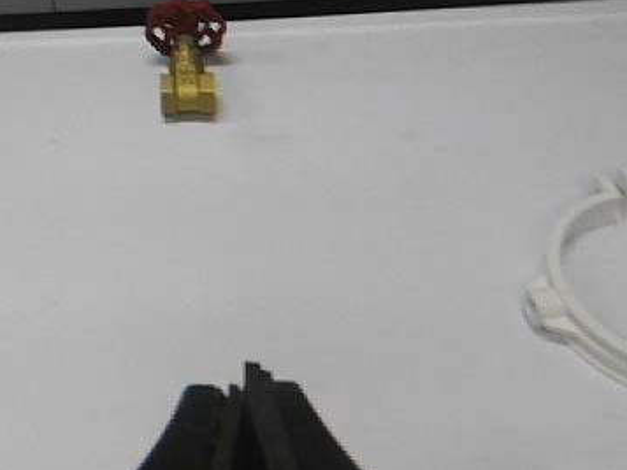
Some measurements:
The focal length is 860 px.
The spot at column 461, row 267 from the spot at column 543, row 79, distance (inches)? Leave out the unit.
7.0
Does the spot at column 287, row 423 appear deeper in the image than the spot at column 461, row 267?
No
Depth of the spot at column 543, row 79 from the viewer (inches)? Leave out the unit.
22.5
